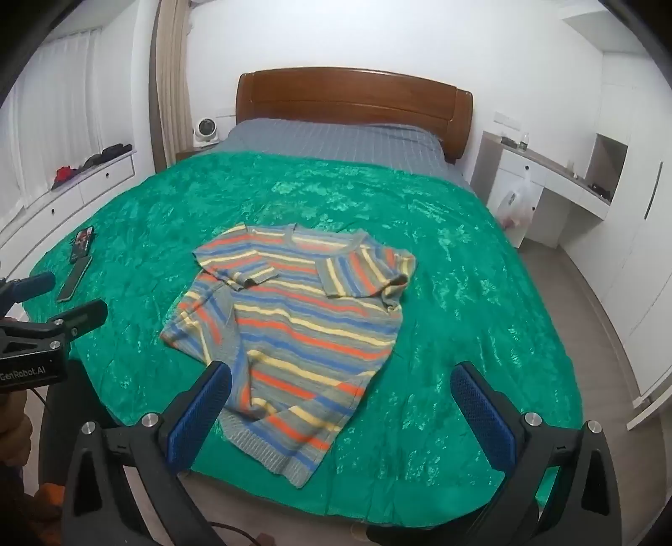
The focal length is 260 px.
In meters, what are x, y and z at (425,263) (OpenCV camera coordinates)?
(0.186, -0.053, 0.536)

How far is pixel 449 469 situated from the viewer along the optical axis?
0.783ft

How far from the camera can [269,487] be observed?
0.230m

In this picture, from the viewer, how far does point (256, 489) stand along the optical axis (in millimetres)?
228

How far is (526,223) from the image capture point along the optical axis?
4.760 feet

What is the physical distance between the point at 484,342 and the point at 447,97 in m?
1.822

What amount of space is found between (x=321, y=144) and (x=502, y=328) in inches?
53.27

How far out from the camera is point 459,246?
1.937ft

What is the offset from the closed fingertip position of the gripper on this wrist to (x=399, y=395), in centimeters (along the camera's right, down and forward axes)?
(7.7, 10.2, 17.8)

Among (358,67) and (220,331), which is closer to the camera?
(220,331)

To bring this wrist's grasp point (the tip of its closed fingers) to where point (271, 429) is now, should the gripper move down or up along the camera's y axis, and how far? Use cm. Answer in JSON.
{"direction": "down", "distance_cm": 12.3}

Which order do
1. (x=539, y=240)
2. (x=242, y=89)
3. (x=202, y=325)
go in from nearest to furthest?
(x=202, y=325) < (x=242, y=89) < (x=539, y=240)

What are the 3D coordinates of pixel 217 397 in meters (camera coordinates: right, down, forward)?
(-0.052, 0.047, 0.096)

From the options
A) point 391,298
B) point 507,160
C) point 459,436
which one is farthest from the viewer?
point 507,160

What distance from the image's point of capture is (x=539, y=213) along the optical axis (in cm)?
176.8

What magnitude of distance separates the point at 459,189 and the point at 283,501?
48.33 inches

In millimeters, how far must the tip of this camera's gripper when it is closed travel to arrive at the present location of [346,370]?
204

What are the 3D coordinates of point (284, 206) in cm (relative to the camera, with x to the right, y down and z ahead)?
(-15.2, -22.8, 68.6)

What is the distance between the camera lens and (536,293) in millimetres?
495

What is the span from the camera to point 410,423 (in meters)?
0.282

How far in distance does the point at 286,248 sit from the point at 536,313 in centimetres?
55.0

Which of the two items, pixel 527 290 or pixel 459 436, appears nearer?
pixel 459 436

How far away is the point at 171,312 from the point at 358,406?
0.326 metres

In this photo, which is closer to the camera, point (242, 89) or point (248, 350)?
point (248, 350)

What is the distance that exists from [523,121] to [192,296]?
2.396 metres

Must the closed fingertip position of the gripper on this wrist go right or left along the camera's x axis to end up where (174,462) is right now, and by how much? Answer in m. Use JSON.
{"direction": "left", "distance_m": 0.052}

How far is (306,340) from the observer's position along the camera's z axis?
351mm
